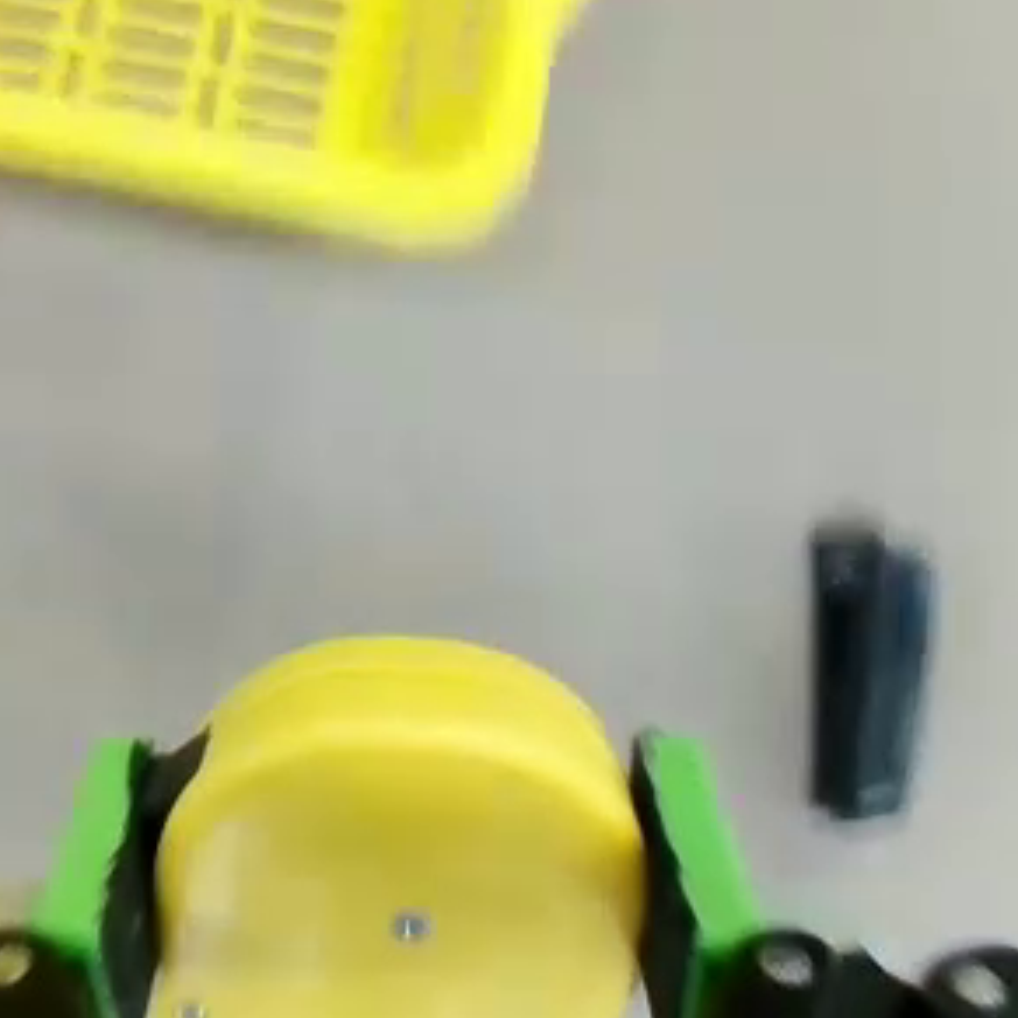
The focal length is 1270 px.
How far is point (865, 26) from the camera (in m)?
0.51
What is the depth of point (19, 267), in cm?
47.1
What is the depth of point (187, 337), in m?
0.48
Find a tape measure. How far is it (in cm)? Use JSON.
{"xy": [400, 865], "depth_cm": 12.2}
